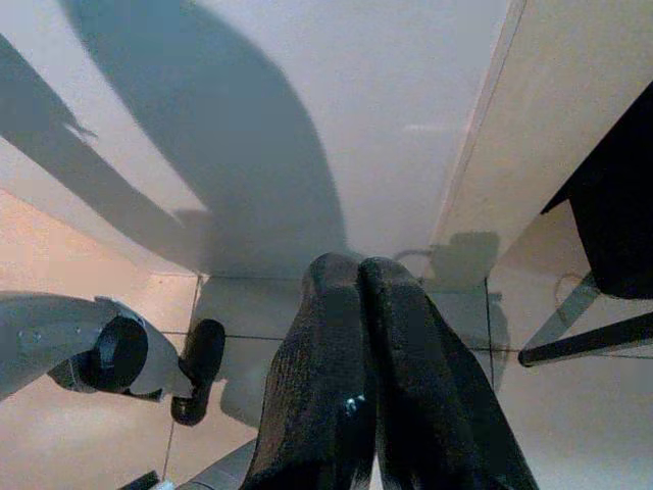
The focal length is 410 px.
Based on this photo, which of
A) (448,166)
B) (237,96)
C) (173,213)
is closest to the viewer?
(237,96)

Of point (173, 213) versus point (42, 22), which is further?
point (173, 213)

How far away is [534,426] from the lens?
0.643 metres

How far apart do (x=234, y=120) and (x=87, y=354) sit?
28.1 cm

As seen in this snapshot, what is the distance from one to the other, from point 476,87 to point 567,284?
0.574 metres

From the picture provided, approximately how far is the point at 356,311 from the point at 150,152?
36.8 cm

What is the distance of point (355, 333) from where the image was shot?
6.4 centimetres

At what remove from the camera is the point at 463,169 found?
362 mm

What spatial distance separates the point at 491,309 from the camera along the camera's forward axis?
71.1cm

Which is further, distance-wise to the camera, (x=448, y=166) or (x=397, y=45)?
(x=448, y=166)

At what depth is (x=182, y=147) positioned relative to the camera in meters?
0.370

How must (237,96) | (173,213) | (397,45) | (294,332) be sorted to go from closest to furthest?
(294,332) → (397,45) → (237,96) → (173,213)

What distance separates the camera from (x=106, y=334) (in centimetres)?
42.0

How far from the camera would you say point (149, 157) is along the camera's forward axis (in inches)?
15.45

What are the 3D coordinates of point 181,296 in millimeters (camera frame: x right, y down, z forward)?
(-274, 112, 788)

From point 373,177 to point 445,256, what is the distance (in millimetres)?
241

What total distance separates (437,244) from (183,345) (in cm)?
50.2

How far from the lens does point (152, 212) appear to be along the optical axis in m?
0.511

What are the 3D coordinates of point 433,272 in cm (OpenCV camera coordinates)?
(17.7, 5.4, 65.5)

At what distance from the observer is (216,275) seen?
0.777 meters

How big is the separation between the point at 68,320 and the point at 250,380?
1.279 feet

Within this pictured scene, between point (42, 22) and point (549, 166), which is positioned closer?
point (42, 22)

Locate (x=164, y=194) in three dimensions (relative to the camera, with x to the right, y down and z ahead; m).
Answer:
(-0.178, -0.049, 0.460)
